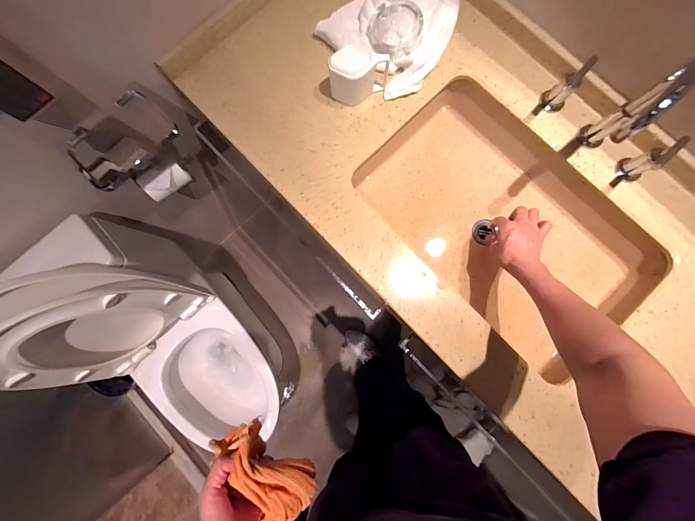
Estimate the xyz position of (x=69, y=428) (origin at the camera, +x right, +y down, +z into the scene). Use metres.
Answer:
(-1.223, 0.740, 1.301)

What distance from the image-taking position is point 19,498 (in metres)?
1.203

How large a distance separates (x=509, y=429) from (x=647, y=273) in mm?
443

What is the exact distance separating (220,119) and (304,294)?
0.883 m

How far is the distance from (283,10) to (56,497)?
2.065 meters

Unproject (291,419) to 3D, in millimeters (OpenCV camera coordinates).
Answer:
(-251, 706, 1314)

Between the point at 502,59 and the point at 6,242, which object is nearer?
the point at 502,59

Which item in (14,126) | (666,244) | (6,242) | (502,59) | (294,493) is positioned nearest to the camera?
(294,493)

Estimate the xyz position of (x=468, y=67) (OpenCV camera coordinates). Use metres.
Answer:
(0.253, -0.401, 0.616)

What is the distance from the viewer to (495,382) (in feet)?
1.794

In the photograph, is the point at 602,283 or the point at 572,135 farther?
the point at 602,283

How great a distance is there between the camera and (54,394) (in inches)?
47.53

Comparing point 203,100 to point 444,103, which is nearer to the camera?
point 203,100

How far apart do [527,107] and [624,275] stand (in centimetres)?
43.6

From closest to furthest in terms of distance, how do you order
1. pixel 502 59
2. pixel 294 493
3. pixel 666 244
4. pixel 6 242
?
1. pixel 294 493
2. pixel 666 244
3. pixel 502 59
4. pixel 6 242

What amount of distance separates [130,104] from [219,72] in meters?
0.196

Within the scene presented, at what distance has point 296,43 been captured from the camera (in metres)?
0.637

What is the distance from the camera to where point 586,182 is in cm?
61.0

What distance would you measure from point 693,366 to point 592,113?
51.4cm

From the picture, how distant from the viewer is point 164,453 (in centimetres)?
120.1

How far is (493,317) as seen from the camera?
2.193ft

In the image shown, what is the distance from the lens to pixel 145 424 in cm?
128.0

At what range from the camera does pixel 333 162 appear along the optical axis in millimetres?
599
